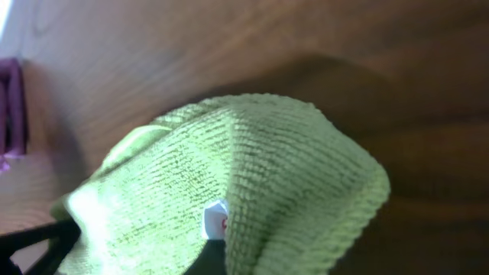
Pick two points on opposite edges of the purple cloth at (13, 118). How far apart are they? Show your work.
Physical size ≈ 14.0 cm
Edge pixels: (13, 59), (13, 156)
Size in pixels = 156 − 59 = 97 px
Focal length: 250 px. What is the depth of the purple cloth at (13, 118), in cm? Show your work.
Distance from the camera = focal length × physical size / size in pixels = 250 × 14.0 / 97 = 36.1 cm
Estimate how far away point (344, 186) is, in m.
0.074
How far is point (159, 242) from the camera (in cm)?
13.9
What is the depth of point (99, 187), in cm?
17.6
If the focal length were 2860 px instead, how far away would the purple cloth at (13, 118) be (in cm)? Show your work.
Distance from the camera = focal length × physical size / size in pixels = 2860 × 14.0 / 97 = 412.8 cm
